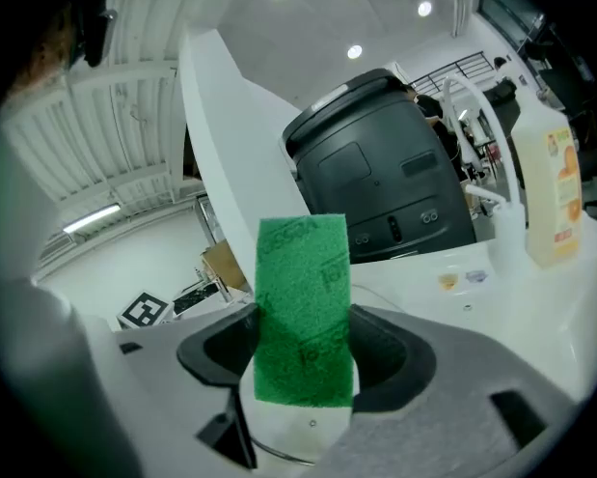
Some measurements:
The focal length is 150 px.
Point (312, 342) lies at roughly 10.2 centimeters from the camera.
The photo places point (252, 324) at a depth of 9.7 centimeters.
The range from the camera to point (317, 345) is 10.1 centimeters.
